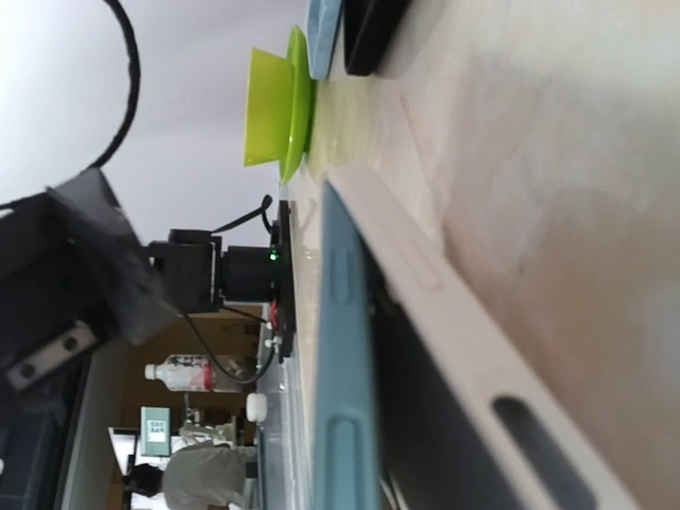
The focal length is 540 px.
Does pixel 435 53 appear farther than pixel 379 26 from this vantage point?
No

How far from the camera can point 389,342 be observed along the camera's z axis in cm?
9.0

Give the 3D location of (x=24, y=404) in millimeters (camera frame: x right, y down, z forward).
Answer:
(-116, 56, 182)

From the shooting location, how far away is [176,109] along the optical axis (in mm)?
686

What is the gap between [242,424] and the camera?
3427 mm

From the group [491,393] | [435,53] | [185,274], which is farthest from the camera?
[185,274]

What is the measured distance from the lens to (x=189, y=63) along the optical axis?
0.645m

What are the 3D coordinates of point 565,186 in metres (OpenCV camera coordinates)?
(0.044, -0.013, 0.098)

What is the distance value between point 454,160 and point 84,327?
6.14 inches

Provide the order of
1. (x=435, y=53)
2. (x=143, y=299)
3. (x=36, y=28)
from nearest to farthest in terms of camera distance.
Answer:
(x=143, y=299) < (x=435, y=53) < (x=36, y=28)

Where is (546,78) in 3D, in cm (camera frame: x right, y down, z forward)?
(4.4, -3.7, 10.5)

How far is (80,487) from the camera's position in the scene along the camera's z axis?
513.5cm

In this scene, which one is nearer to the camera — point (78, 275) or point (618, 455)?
point (618, 455)

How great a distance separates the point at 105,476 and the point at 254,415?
19.002 feet

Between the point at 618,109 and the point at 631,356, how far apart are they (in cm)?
4.0

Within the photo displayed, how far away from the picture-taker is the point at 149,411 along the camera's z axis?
3643mm

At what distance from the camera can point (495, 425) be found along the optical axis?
6.1cm

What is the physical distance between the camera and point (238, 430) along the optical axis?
3294mm

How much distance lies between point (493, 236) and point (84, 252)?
14.5cm

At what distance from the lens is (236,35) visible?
0.630 m

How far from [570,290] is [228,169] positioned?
704 mm

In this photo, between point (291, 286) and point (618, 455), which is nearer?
point (618, 455)

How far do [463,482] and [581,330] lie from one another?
4.0cm
